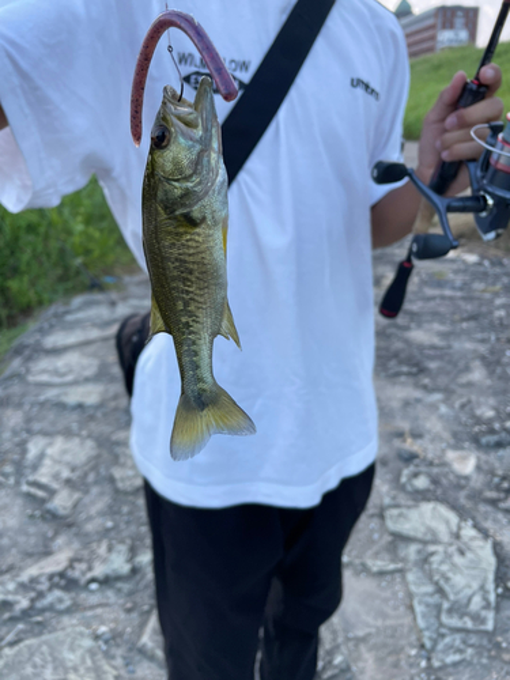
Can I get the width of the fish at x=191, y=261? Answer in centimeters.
4.7 cm wide.
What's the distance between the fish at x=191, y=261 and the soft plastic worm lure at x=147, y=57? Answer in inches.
Just about 4.9 in.
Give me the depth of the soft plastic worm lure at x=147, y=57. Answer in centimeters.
Close to 50.7 cm.
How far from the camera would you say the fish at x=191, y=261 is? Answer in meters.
Maybe 0.532 m.
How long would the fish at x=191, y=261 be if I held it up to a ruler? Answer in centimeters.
I'd say 22.5 cm.
